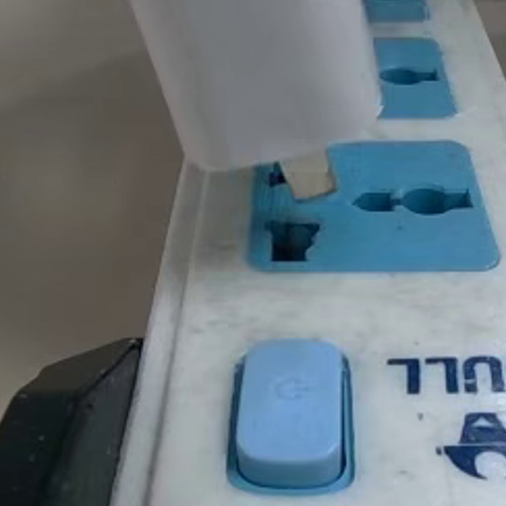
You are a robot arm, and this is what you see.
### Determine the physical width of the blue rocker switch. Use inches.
0.5

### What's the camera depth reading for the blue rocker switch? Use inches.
3.3

